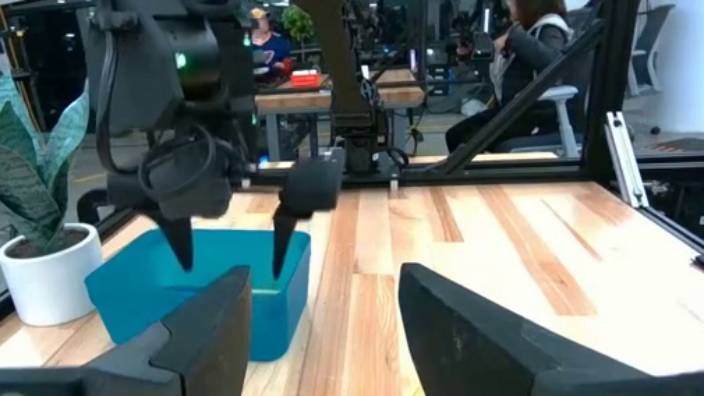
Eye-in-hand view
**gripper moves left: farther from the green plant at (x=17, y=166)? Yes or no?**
no

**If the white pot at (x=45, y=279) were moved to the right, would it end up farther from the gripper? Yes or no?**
no

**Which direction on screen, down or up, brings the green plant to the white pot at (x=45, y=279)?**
down

